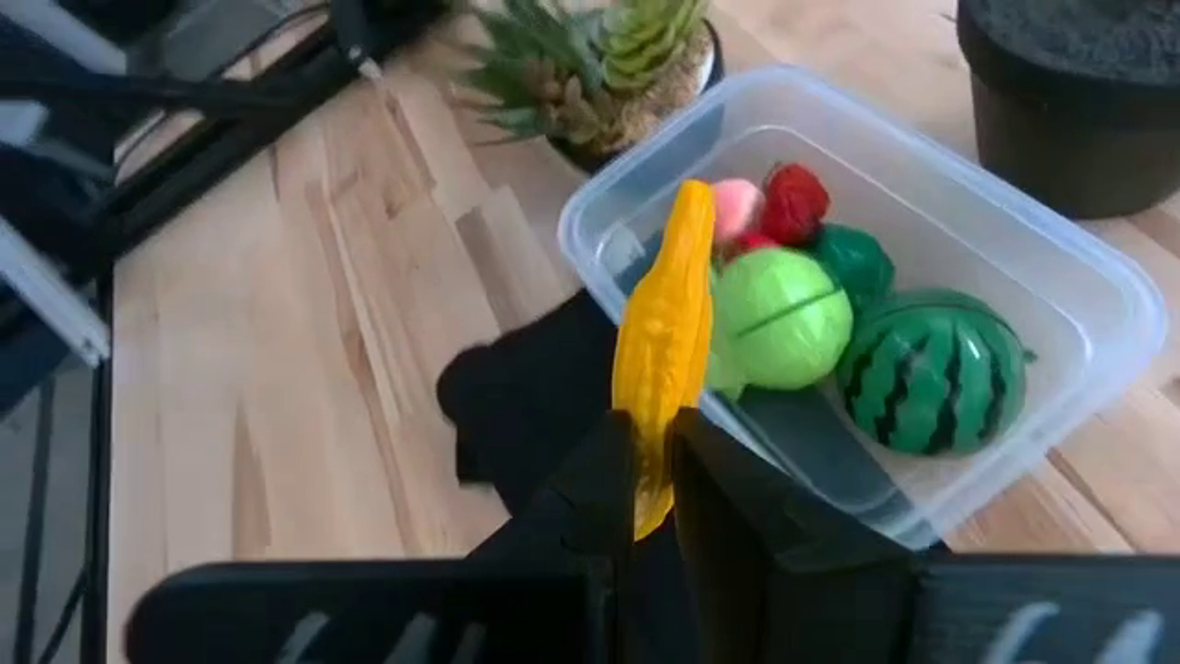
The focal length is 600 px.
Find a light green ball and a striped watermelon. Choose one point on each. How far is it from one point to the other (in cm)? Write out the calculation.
Light green ball: pixel (784, 307), depth ≈ 20.3 cm
Striped watermelon: pixel (932, 362), depth ≈ 19.6 cm
Offset across the image ≈ 5.0 cm
Depth offset = 20.3 - 19.6 = 0.7 cm
Distance = sqrt(offset across the image^2 + depth offset^2) = sqrt(5.0^2 + 0.7^2) = 5.0 cm
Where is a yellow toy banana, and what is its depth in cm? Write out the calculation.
Location: (660, 353)
Edge pixels: (617, 352), (704, 366)
Size in the image = sqrt((704 - 617)^2 + (366 - 352)^2) = 88 px
Real size ≈ 1.6 cm
Distance from the camera = focal length * real size / size in the image = 600 * 1.6 / 88 = 10.9 cm
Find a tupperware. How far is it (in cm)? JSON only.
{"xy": [972, 238], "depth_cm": 20.9}
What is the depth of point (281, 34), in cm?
61.1
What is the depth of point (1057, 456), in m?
0.226
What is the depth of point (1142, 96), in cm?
17.5
